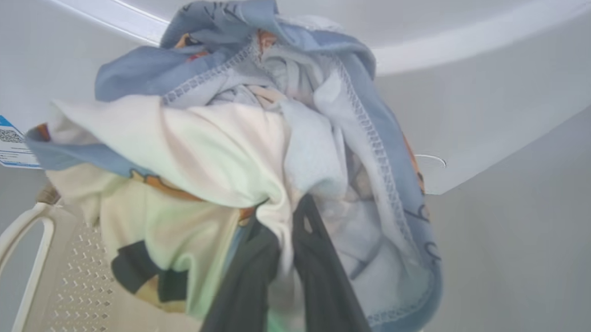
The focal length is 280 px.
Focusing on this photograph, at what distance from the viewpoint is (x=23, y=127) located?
0.241 metres

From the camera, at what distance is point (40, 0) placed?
0.144 metres

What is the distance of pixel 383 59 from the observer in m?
0.201

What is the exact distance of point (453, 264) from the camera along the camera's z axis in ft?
1.315

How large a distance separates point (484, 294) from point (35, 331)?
1.612ft

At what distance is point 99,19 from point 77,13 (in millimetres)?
11

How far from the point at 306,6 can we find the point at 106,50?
134mm

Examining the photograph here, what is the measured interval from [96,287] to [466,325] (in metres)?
0.436

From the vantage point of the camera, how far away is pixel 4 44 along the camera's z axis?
0.161 m

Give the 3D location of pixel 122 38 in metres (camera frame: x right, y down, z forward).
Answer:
(-0.112, -0.082, 0.172)

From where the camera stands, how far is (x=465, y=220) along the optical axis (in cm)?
43.7

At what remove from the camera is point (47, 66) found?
0.180 meters

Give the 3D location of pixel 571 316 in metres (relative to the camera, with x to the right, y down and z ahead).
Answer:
(0.395, 0.217, 0.396)

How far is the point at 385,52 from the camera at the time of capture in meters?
0.199

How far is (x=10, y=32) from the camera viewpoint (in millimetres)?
154

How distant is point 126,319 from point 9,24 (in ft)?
0.947

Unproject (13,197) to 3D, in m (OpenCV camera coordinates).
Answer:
(-0.354, 0.040, 0.336)

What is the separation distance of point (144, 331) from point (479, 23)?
0.409 meters
